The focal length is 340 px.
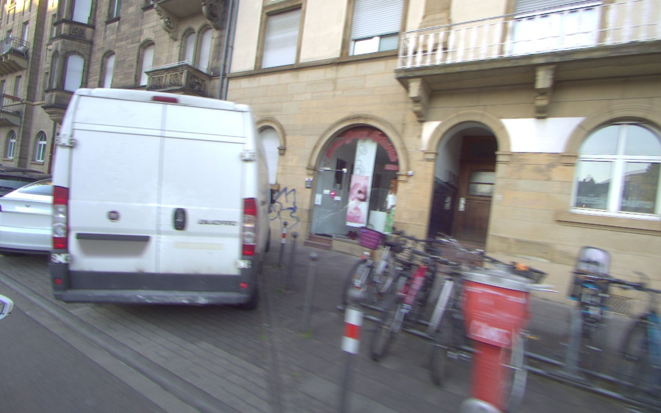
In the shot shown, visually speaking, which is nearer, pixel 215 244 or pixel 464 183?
pixel 215 244

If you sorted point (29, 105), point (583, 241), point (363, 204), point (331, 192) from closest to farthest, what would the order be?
point (583, 241) < point (363, 204) < point (331, 192) < point (29, 105)

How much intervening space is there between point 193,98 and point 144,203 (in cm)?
117

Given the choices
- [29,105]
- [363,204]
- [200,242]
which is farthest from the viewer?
[29,105]

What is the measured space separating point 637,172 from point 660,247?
3001 millimetres

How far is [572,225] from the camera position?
674 centimetres

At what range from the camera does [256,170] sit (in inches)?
142

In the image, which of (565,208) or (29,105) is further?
(29,105)

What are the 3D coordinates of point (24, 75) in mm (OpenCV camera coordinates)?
(-20376, -8922, 22532)

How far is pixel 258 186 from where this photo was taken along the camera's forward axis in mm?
3708

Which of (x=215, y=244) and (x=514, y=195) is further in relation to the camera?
(x=514, y=195)

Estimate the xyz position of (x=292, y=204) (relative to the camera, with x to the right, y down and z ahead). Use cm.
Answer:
(-123, -33, 1047)

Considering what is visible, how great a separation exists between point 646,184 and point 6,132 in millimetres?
34335

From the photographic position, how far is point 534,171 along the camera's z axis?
23.4 ft

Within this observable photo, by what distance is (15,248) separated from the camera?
5160 millimetres

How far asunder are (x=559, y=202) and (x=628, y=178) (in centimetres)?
270

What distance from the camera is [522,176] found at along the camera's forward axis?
7.24m

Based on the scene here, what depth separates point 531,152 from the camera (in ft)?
23.5

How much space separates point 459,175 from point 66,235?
32.3 feet

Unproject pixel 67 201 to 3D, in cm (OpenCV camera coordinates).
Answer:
(-258, -13, 332)

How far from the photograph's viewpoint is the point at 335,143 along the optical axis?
10.9 meters

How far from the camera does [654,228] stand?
6039 mm

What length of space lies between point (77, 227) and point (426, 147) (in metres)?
7.14
